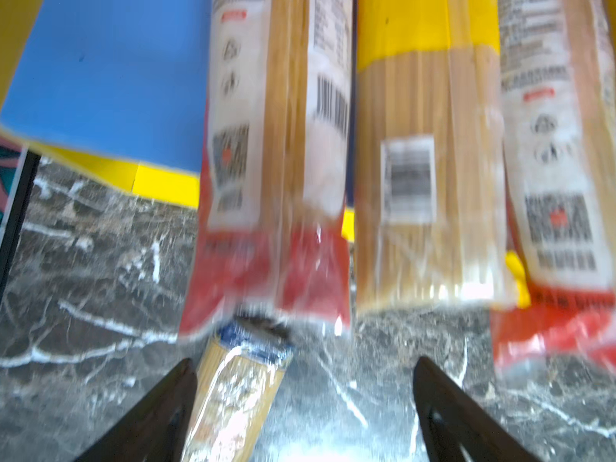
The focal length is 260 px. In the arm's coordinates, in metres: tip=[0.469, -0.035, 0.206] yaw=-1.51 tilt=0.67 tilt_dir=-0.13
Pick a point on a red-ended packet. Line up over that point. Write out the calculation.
Red-ended packet: at (270, 246)
Spot straight below the gripper: (278, 310)
Error right in the picture ~ -0.013 m
Error up in the picture ~ 0.044 m
Picture right, in the arm's axes = (cos(yaw), sin(yaw)) = (cos(-1.51), sin(-1.51)) = (0.061, -0.998)
Picture up, in the arm's axes = (-sin(yaw), cos(yaw)) = (0.998, 0.061)
Move = error right * picture right + error up * picture up = -0.013 * (0.061, -0.998) + 0.044 * (0.998, 0.061) = (0.043, 0.016) m
New position = tip + move = (0.469, -0.035) + (0.043, 0.016) = (0.512, -0.019) m
Length of the move = sqrt(0.043**2 + 0.016**2) = 0.046 m
Lined up before moving (within 0.02 m)? 0.046 >= 0.02, so no
